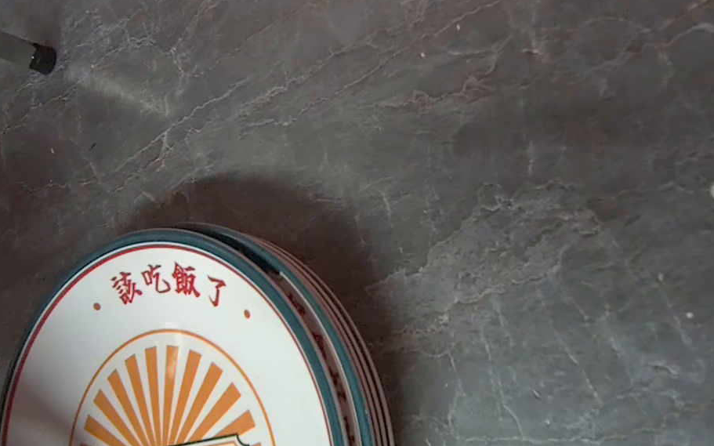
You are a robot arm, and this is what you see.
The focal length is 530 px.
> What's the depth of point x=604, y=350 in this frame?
Somewhere near 7.4 inches.
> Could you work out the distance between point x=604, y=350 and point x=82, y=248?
Estimated: 10.7 inches.
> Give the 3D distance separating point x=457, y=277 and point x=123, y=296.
I get 5.9 inches.
